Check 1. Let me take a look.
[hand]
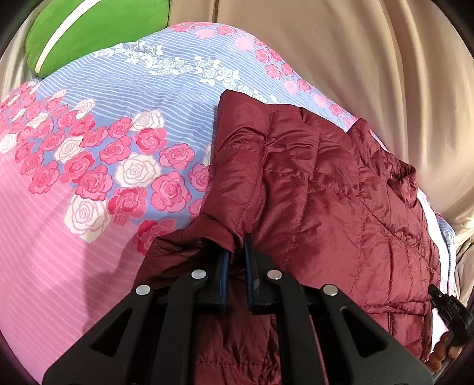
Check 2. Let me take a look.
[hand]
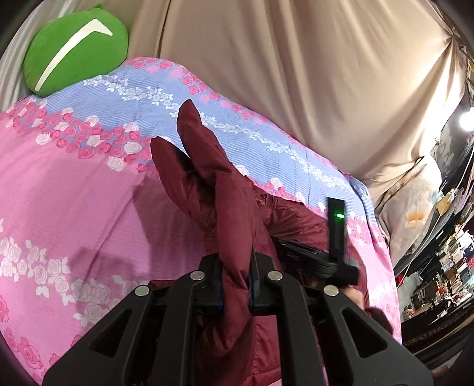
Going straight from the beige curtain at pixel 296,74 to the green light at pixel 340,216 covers 45.3 centimeters.
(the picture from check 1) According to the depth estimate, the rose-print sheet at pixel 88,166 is 10.8 centimeters from the camera.
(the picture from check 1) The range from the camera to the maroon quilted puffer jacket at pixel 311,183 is 15.5 centimeters.
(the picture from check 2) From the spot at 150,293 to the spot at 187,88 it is 53.3 centimeters.
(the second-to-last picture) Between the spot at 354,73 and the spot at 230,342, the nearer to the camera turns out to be the spot at 230,342.
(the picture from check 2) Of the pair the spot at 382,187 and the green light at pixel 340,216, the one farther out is the spot at 382,187.
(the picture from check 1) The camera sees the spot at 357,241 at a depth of 14.2 centimeters.
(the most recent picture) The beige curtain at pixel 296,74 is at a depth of 44.3 centimeters.
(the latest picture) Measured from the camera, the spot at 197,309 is 6.4 centimeters away.
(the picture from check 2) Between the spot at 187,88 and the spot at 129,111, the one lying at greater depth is the spot at 187,88.
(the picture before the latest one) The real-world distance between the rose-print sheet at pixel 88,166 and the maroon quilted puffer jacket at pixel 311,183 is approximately 19.1 centimeters.
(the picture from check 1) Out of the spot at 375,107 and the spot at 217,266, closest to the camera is the spot at 217,266.
